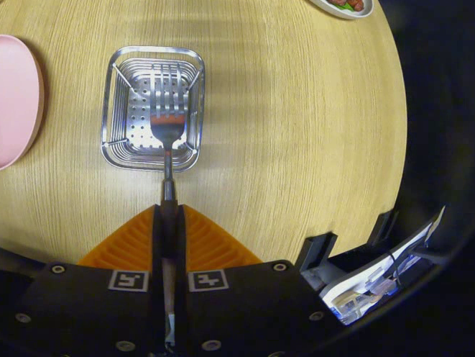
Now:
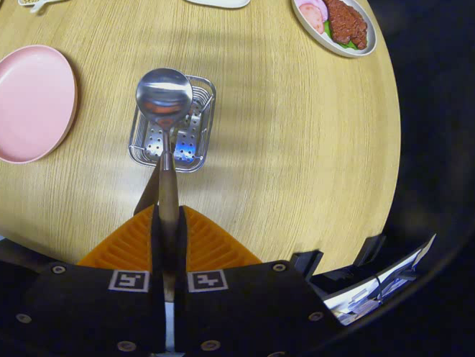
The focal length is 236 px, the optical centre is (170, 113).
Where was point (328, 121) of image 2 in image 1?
[332, 90]
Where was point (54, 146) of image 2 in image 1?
[27, 146]
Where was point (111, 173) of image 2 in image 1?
[93, 168]
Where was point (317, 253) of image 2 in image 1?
[331, 236]
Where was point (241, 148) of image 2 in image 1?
[240, 126]
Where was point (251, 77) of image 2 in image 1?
[242, 44]
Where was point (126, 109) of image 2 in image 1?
[101, 92]
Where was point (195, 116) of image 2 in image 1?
[182, 95]
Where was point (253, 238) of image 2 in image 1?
[261, 226]
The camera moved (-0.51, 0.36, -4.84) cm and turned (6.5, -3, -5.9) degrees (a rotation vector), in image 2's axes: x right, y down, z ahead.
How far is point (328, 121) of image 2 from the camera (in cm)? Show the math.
Match in image 1: (332, 90)
Lens distortion: too large to triangulate
Estimated depth ≈ 31.0 cm
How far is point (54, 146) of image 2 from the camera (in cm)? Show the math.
Match in image 1: (27, 146)
Lens distortion: too large to triangulate
Estimated depth ≈ 29.6 cm
